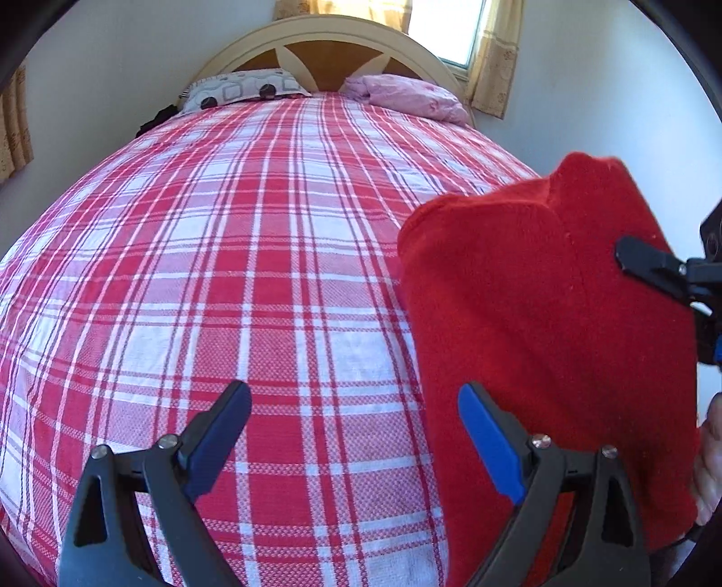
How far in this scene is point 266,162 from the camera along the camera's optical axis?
14.60 inches

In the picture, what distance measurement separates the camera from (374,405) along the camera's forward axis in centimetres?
16.0

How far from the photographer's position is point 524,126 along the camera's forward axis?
1248 mm

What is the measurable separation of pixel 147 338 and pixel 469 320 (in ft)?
0.716

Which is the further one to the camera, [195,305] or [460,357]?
[195,305]

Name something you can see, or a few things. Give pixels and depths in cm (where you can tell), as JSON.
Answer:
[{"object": "small red knitted garment", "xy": [542, 316]}, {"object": "red-and-white plaid bedsheet", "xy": [225, 271], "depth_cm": 21.4}]

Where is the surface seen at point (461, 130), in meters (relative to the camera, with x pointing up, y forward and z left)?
(0.732, 0.906, -0.447)

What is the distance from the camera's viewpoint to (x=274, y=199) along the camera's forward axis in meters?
0.299

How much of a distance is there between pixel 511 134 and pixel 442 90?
2.172 ft

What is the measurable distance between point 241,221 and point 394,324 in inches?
7.43

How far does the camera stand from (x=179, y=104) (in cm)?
99.9

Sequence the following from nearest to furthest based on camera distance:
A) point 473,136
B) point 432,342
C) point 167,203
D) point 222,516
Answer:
point 222,516, point 432,342, point 167,203, point 473,136

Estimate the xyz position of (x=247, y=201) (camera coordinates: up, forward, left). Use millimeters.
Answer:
(125, 290, 125)

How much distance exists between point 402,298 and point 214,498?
0.197 m

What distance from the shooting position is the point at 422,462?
13.9 cm

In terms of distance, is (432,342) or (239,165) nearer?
(432,342)

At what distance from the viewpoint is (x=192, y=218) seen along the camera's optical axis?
0.848ft

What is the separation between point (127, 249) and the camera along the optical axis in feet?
0.709
